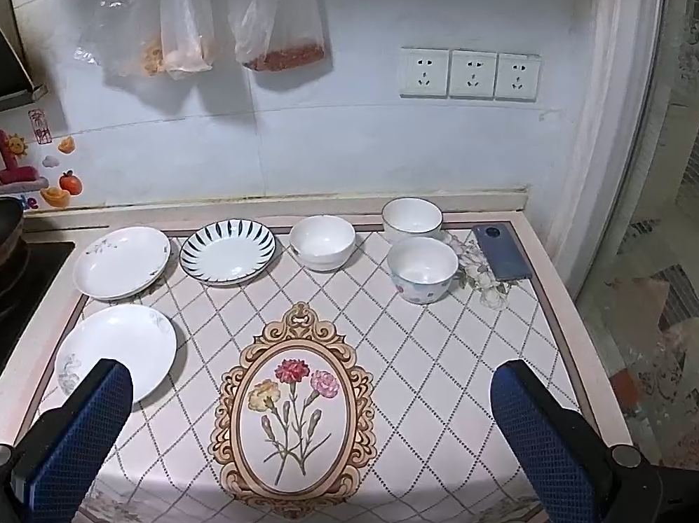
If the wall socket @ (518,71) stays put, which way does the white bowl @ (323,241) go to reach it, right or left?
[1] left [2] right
[2] right
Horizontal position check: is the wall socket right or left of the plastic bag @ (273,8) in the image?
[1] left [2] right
[2] right
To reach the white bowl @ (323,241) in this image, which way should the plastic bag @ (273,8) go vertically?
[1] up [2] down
[2] down
